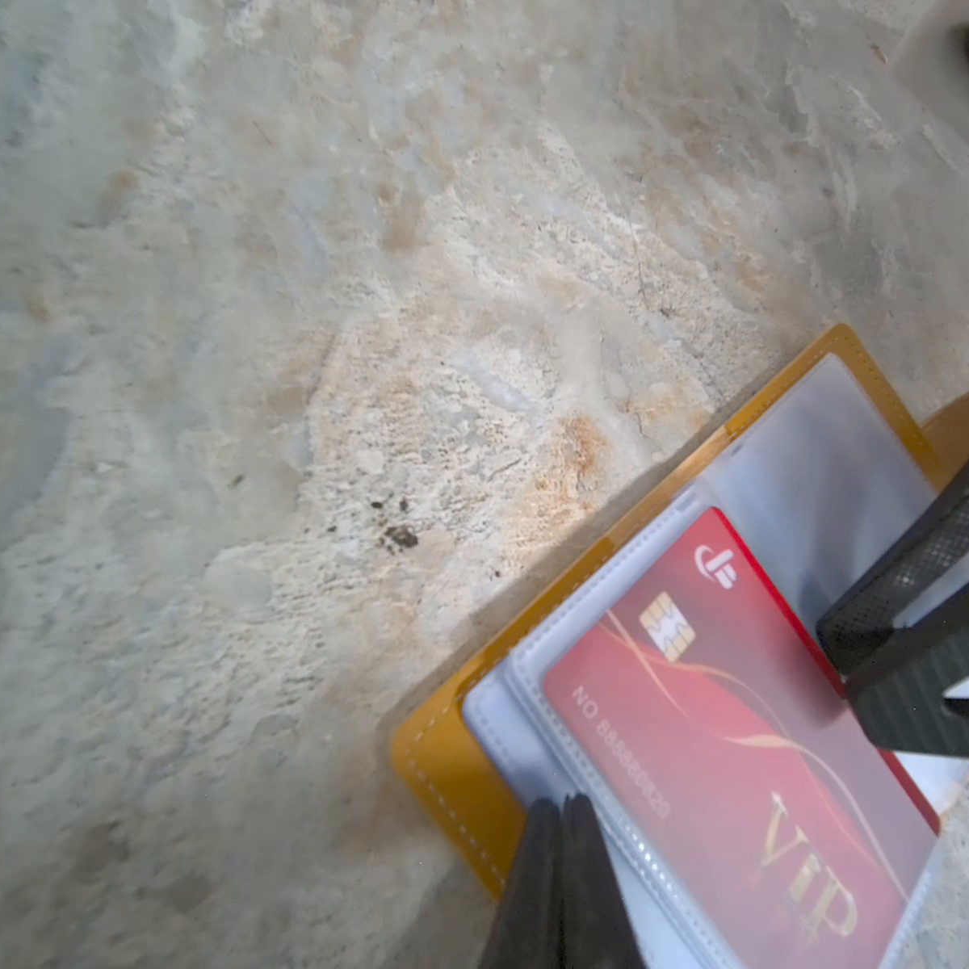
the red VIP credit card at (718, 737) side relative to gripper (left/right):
Right.
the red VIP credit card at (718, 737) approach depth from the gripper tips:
1.5 centimetres.
